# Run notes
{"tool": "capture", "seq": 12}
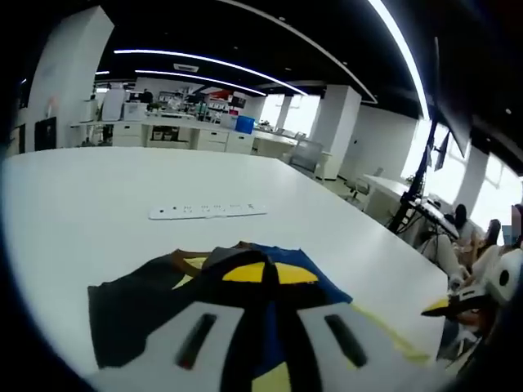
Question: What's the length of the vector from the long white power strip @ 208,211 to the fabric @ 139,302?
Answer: ~0.264 metres.

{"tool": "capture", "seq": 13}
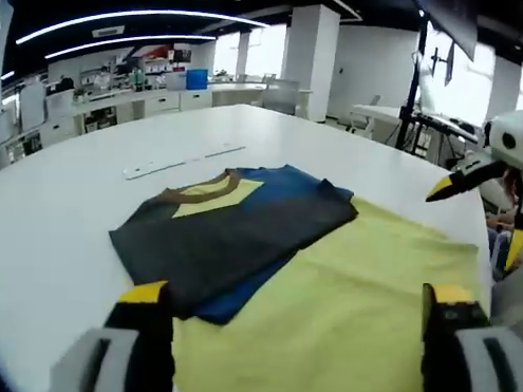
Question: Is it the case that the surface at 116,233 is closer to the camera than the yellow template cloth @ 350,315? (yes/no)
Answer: No.

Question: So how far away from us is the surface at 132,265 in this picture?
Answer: ~0.205 metres.

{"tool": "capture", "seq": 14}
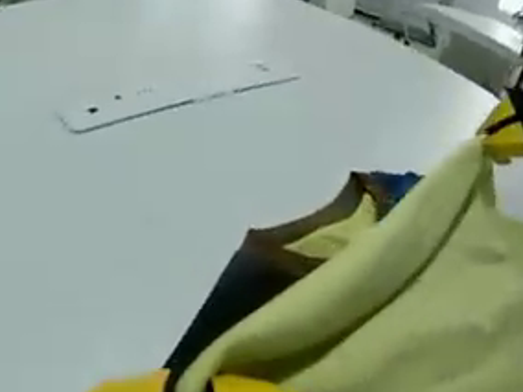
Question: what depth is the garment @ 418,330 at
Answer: ~0.200 metres.

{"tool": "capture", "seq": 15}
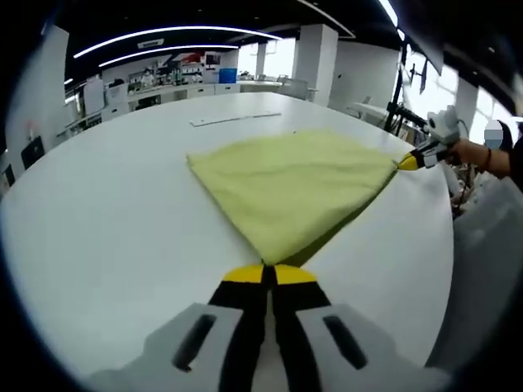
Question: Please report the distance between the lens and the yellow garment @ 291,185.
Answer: ~0.197 metres.

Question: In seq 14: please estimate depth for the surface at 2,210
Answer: ~0.225 metres.

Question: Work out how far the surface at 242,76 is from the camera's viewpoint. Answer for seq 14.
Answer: ~0.448 metres.

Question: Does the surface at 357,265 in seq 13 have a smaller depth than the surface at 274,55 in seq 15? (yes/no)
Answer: Yes.

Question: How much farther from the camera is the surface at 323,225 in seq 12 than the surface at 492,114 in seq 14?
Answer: 0.138 metres.

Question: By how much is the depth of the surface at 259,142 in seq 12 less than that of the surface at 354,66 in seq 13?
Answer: 1.185 metres.

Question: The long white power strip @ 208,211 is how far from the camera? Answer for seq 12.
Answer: ~0.382 metres.

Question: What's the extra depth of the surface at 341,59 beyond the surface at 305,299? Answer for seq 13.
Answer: ~3.860 metres.

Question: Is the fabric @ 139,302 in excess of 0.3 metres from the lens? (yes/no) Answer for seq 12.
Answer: No.

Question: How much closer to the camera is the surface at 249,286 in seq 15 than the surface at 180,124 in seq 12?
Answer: 1.885 metres.

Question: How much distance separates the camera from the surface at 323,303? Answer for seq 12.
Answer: ~0.066 metres.

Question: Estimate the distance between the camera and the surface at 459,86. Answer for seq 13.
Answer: ~2.572 metres.

